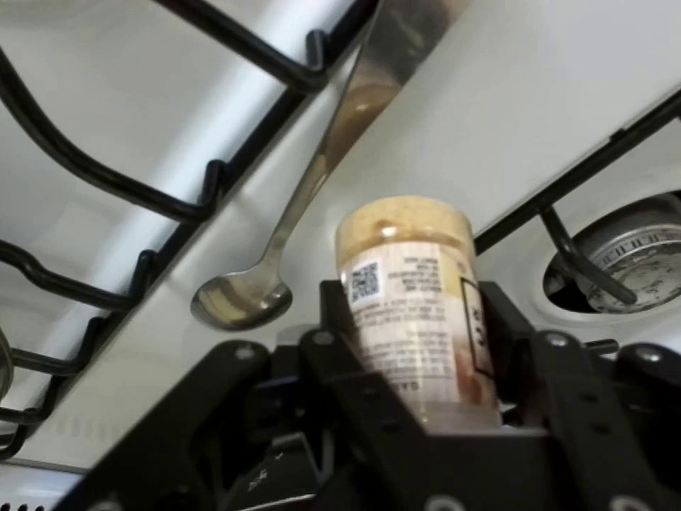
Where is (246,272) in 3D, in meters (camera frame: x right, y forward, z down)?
(-0.039, 0.215, 0.007)

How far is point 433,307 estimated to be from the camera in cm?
14.0

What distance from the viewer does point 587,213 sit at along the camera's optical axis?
0.247 metres

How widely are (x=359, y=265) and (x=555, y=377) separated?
65 millimetres

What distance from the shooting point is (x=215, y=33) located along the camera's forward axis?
12.0cm

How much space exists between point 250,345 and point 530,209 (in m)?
0.141

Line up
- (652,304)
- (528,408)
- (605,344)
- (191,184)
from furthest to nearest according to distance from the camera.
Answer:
(605,344)
(652,304)
(191,184)
(528,408)

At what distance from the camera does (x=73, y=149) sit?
142 mm

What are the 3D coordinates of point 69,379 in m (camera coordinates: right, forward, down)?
(-0.145, 0.271, 0.067)

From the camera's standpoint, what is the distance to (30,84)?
0.533 feet

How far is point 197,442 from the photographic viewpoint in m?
0.090

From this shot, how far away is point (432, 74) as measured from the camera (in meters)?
0.166

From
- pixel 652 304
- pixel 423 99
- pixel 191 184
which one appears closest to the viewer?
pixel 423 99

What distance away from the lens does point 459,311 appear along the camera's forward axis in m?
0.143

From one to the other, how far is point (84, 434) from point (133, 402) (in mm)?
59

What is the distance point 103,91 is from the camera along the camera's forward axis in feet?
0.550

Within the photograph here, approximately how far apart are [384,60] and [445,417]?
10.0 cm

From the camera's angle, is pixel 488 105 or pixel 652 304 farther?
pixel 652 304

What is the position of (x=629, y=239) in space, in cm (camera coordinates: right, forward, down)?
(13.9, 26.0, -0.8)

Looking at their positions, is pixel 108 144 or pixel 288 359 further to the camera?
pixel 108 144

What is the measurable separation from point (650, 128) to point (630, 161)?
0.130 ft

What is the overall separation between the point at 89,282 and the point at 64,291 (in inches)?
1.89

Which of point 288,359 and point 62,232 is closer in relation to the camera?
point 288,359
